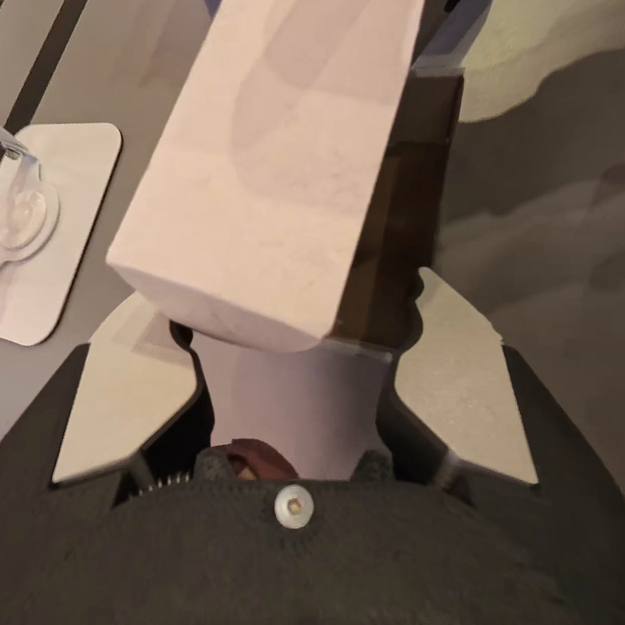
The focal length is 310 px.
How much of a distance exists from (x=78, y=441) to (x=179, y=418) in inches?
0.75

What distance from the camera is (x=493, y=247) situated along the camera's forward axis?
0.192 metres

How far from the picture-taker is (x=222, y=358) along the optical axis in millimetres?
223

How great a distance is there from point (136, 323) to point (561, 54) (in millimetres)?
293

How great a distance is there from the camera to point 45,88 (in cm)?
33.4

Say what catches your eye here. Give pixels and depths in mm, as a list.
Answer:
- mailer box (279, 143): 67 mm

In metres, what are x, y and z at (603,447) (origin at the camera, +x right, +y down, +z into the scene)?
(0.141, 0.065, 0.167)

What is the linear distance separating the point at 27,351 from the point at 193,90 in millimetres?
315

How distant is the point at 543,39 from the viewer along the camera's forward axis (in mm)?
203

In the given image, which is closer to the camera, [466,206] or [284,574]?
[284,574]

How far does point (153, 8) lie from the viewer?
309 mm

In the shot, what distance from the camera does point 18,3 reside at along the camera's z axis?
1.261 feet

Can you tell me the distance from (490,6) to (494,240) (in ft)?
0.586

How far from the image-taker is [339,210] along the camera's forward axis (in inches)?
2.60

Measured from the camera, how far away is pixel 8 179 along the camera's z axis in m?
0.313

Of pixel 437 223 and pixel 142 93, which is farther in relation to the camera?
pixel 142 93

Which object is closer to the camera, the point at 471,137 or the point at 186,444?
the point at 186,444

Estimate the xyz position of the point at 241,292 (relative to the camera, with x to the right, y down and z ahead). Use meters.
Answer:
(-0.015, -0.004, 0.063)
